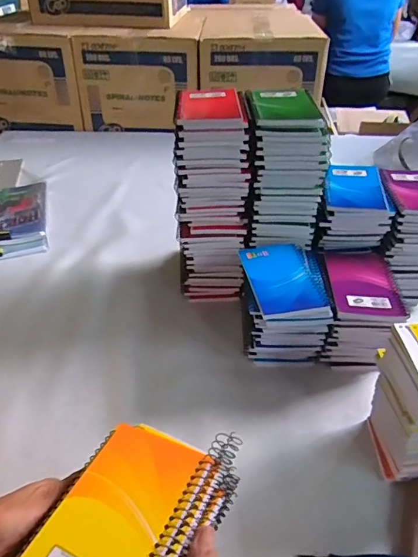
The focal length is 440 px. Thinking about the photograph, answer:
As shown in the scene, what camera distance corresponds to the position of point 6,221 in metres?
0.851

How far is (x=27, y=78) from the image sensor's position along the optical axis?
49.42 inches

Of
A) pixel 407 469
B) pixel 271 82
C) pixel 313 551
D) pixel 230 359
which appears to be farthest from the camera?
pixel 271 82

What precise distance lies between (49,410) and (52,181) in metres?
0.651

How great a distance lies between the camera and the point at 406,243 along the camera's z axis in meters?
0.621

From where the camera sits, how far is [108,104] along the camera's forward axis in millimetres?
1296

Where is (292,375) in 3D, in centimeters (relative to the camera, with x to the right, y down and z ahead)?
(11.1, 13.0, 58.6)

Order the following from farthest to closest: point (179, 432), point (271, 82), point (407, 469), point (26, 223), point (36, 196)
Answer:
point (271, 82), point (36, 196), point (26, 223), point (179, 432), point (407, 469)

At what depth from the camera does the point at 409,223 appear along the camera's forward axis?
0.605 metres

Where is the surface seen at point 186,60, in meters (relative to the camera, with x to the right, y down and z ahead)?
(-0.060, -0.598, 1.206)

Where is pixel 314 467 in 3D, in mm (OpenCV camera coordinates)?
(116, 208, 484)

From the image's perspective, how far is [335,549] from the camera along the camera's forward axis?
1.360 feet

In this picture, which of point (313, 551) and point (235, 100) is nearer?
point (313, 551)

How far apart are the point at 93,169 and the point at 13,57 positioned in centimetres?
45.2

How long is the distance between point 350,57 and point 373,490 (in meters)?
2.226

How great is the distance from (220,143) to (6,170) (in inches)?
30.44

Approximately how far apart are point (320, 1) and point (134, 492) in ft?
7.994

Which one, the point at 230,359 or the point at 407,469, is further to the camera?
the point at 230,359

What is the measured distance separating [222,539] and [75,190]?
81.5 cm

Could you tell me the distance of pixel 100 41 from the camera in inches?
46.98

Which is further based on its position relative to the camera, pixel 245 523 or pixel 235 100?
pixel 235 100

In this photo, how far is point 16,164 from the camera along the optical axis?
1125 millimetres

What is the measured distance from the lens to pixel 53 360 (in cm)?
59.9
